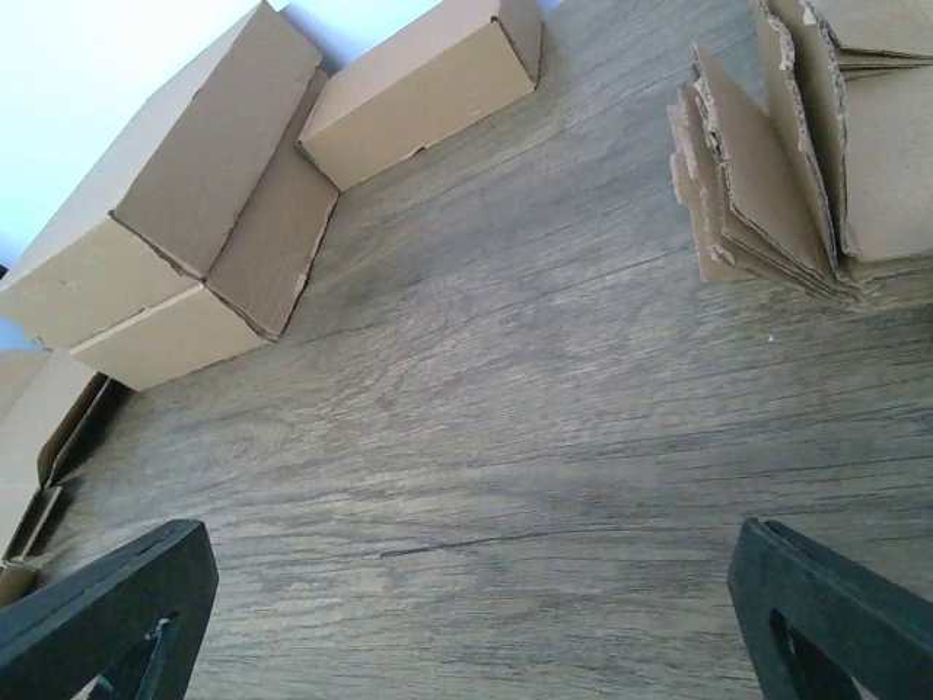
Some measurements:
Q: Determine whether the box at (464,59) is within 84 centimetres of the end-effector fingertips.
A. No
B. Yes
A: B
